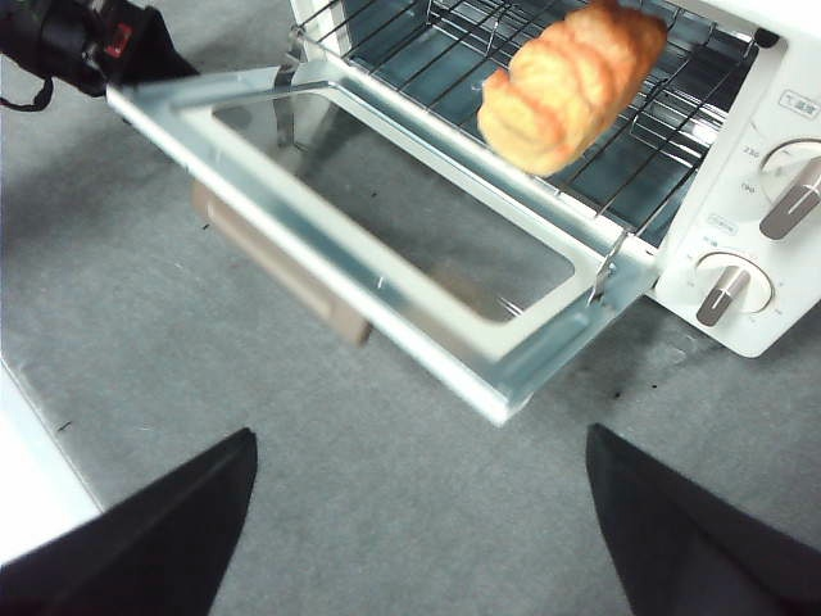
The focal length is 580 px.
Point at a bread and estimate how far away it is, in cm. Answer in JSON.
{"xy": [571, 85], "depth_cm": 29.0}
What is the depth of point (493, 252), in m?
0.398
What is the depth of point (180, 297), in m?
0.398
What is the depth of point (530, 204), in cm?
37.0
